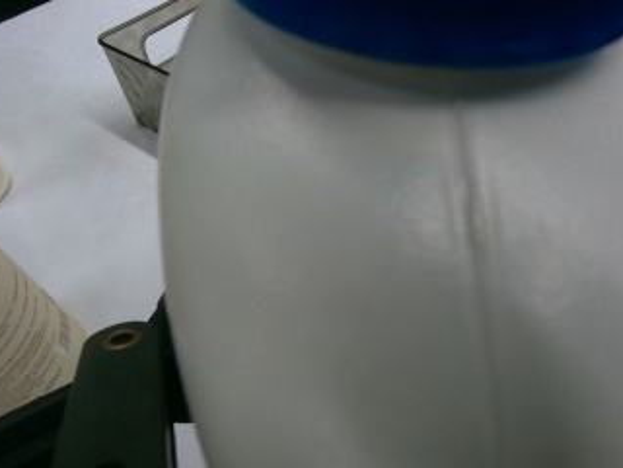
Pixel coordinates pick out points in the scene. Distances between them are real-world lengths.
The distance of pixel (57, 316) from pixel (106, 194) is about 13.1 centimetres.
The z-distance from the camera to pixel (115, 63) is 31.6 centimetres.
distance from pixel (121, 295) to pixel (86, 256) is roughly 4.4 centimetres
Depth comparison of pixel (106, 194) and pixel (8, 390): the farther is pixel (106, 194).
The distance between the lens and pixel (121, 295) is 27.0 centimetres.
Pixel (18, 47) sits 44.9 centimetres from the camera.
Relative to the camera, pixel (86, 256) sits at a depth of 28.9 centimetres.
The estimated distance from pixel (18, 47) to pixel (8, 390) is 41.1 centimetres.
